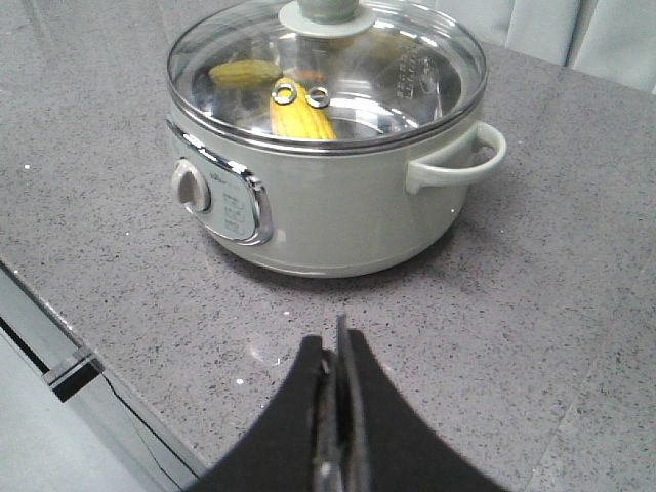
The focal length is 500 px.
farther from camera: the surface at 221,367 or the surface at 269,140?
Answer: surface at 221,367
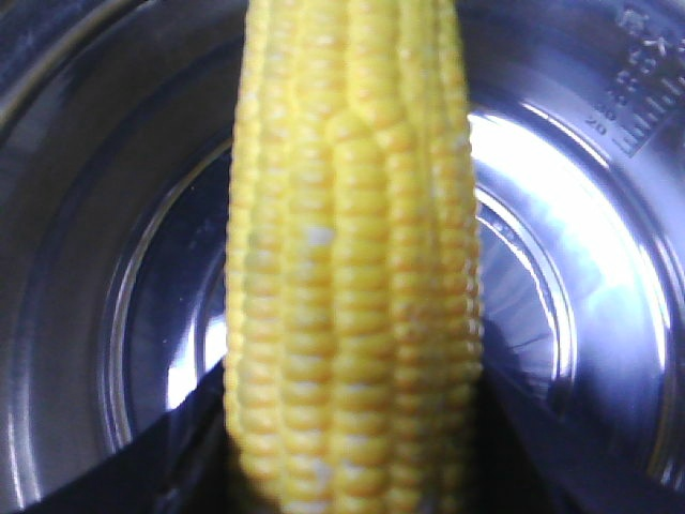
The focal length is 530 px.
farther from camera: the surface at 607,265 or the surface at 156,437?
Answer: surface at 607,265
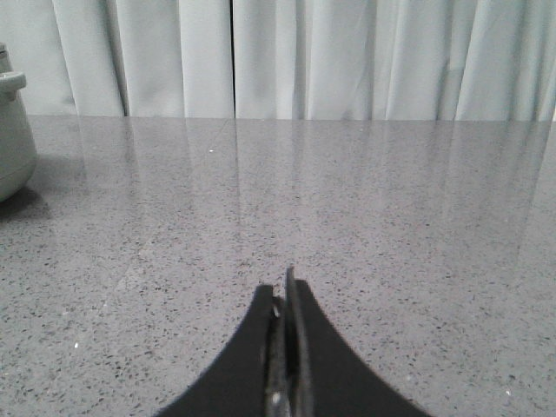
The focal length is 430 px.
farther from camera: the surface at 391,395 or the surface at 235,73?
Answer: surface at 235,73
